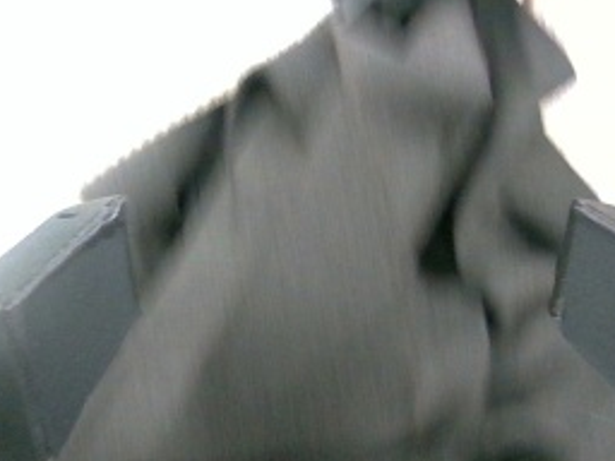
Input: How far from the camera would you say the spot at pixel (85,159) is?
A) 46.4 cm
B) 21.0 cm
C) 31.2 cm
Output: C
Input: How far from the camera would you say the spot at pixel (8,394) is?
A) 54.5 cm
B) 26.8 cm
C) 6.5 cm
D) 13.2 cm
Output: C
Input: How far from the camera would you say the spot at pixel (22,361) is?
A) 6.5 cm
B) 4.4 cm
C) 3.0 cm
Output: A
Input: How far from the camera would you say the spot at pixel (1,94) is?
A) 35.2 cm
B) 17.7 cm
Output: A
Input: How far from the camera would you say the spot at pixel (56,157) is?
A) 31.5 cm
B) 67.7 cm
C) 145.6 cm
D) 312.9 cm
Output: A
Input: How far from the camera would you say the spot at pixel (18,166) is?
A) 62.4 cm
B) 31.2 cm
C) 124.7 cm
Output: B
